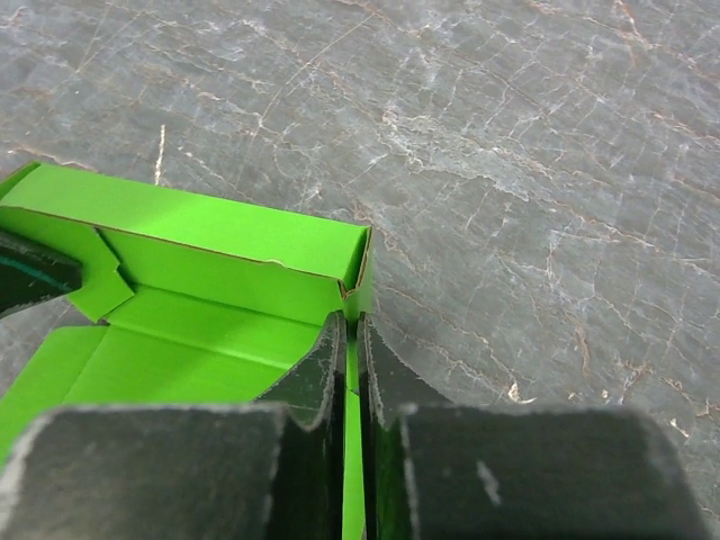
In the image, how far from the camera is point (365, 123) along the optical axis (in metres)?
0.259

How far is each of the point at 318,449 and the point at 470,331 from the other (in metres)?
0.177

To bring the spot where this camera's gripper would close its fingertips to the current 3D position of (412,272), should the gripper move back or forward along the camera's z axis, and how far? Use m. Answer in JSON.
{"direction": "forward", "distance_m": 0.075}

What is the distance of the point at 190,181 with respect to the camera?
24.4cm

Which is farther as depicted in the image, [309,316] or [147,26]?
[147,26]

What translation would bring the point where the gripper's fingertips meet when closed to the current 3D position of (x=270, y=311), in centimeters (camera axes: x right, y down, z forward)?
(-3.7, 0.0, 4.6)

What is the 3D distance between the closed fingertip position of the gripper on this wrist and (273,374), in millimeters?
60

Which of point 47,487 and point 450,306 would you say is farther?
point 450,306

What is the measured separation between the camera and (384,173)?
0.246m

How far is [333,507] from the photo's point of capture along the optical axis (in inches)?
2.65

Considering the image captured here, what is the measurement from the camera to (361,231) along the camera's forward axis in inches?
5.46

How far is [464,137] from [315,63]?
10.6 cm

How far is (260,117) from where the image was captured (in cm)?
26.1

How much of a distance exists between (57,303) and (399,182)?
0.612ft

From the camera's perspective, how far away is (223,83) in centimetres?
27.0

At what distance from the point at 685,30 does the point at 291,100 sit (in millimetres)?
264

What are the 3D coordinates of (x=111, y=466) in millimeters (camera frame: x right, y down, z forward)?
(-18, 14, 31)

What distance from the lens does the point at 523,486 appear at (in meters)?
0.030

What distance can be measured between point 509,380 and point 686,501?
7.22 inches

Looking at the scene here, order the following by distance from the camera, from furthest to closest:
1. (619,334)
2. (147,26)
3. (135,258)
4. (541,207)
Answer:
(147,26)
(541,207)
(619,334)
(135,258)

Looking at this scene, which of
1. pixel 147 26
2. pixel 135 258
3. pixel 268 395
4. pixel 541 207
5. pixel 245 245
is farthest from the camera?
pixel 147 26

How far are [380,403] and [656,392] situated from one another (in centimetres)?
18.7

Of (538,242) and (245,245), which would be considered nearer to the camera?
(245,245)

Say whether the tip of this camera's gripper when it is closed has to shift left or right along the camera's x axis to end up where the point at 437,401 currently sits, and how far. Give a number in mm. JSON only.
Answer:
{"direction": "right", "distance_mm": 17}

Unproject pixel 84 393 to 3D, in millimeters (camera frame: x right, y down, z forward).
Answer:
(-118, 53, 188)

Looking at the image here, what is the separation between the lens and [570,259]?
227mm

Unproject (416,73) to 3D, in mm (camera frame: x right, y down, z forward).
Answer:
(37, -123, 274)
